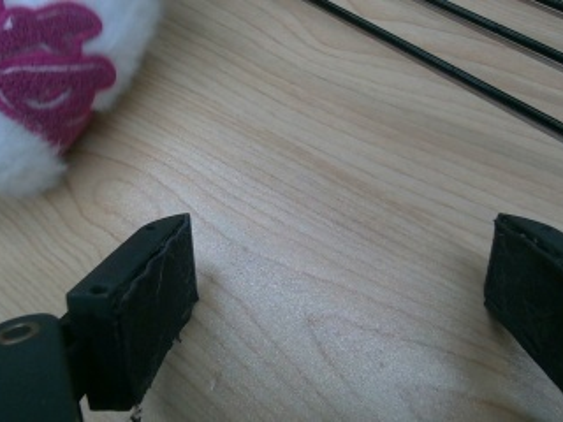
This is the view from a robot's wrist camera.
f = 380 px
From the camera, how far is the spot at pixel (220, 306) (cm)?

Roughly 10.3 cm

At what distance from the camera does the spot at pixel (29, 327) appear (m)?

Roughly 0.063 m

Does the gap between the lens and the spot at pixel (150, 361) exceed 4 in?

No

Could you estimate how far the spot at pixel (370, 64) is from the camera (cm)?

Roughly 14.3 cm

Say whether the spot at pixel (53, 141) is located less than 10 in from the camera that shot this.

Yes

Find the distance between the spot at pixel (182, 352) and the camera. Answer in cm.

Roughly 9.8 cm

